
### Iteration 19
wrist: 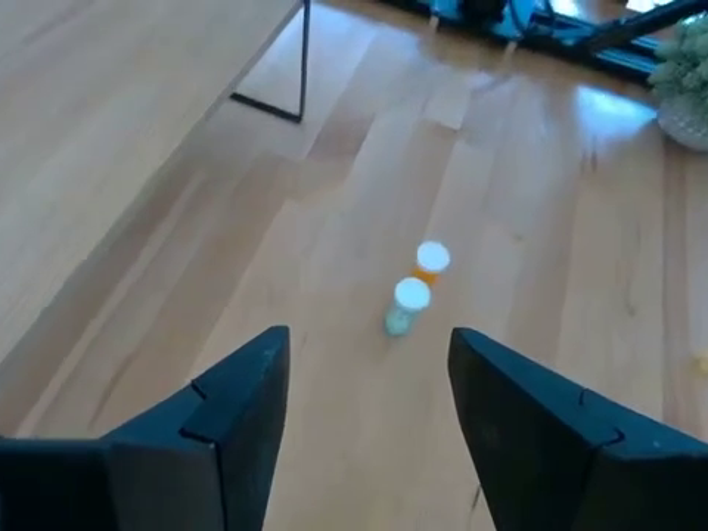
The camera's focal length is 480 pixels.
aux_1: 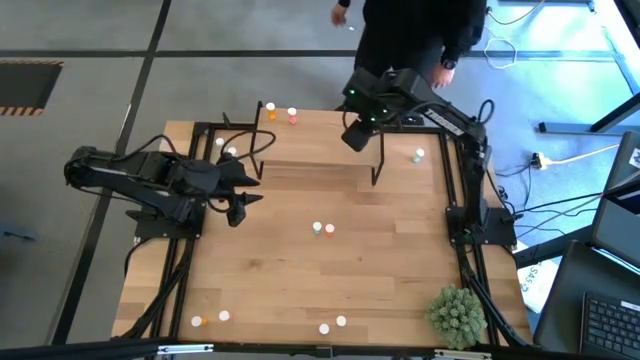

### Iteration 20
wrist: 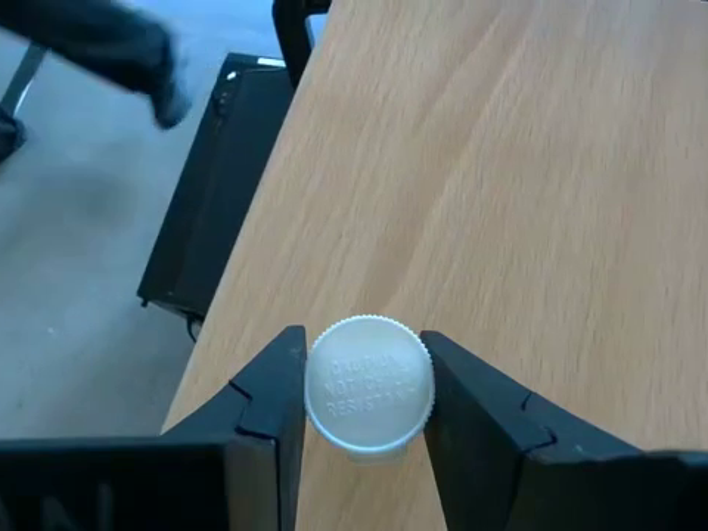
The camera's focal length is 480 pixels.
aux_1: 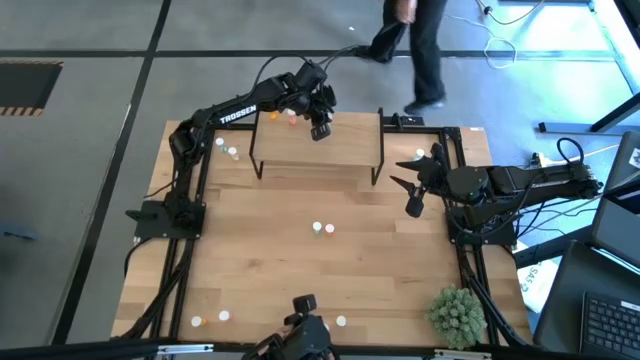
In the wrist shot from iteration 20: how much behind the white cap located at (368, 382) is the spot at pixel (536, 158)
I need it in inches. Approx. 3.3 in.
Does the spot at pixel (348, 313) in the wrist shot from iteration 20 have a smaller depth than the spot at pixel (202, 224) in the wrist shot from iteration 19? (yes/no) Yes.

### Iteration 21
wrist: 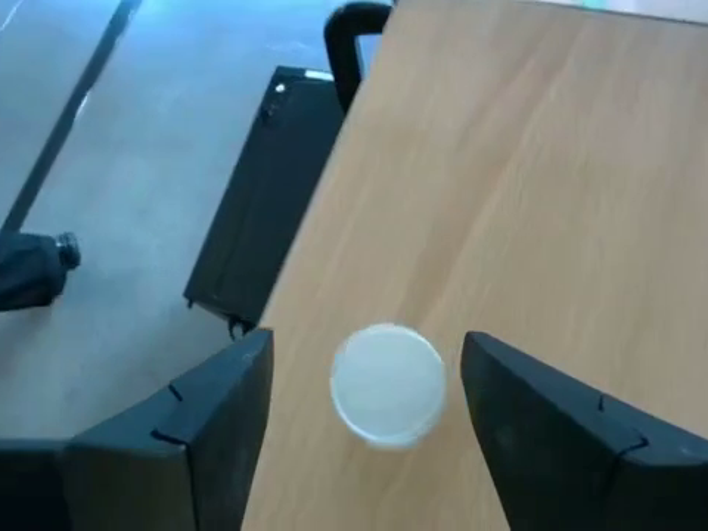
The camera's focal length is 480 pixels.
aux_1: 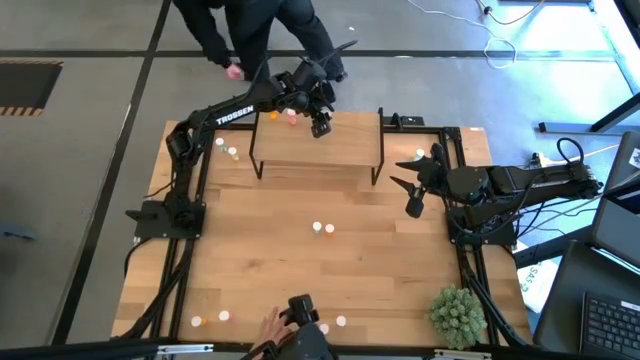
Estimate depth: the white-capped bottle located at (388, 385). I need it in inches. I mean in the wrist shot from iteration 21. Approx. 4.2 in.
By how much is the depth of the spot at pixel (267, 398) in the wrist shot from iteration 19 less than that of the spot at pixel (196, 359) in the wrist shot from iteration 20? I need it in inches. 3.1 in.
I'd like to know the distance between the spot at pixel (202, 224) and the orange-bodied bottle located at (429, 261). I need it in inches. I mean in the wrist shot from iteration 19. Approx. 8.5 in.
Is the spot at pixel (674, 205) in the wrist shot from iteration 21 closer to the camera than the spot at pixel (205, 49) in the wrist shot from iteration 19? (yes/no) Yes.
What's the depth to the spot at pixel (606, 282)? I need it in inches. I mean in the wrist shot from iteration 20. Approx. 6.4 in.
